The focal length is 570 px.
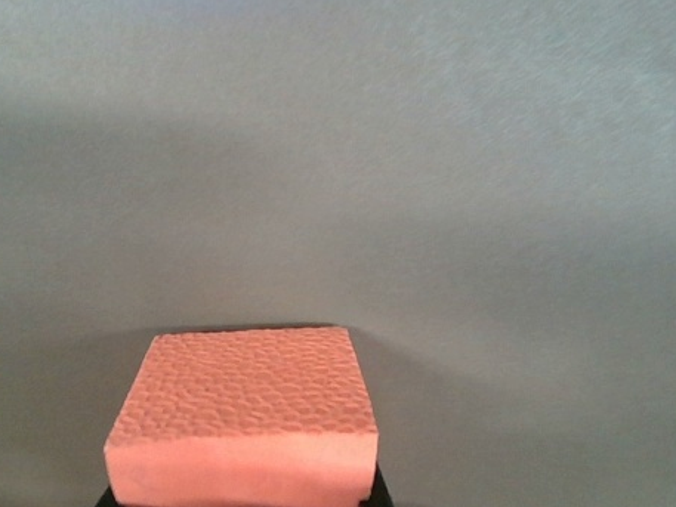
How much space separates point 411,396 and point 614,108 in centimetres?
10.6

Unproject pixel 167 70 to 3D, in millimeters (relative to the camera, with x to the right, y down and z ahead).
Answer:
(-48, -52, 159)

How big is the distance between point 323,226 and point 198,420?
0.07 m

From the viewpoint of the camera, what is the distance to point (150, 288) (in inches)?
6.89

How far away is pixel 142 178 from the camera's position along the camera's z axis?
16.6 cm

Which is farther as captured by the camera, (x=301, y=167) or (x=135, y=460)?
(x=301, y=167)

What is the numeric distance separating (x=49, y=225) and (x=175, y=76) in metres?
0.06

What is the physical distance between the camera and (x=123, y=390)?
18.3 cm

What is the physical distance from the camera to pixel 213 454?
12.2cm

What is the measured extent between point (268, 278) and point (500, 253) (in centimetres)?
7.2

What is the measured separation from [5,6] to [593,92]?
0.17 meters

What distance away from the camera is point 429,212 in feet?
0.57

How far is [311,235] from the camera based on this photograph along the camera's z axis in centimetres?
17.4

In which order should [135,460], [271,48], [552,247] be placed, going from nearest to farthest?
[135,460] < [271,48] < [552,247]

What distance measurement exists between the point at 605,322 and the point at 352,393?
94 mm

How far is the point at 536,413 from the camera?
0.19 meters

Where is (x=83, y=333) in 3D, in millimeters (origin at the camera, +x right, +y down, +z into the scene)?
(-82, 26, 177)

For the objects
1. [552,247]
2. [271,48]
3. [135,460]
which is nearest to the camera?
[135,460]

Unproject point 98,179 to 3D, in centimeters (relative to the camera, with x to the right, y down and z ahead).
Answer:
(-7.1, -2.2, 16.5)

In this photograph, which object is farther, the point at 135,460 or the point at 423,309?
the point at 423,309

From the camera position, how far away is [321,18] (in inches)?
6.25

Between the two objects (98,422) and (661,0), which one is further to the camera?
(98,422)

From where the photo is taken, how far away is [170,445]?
0.12 m
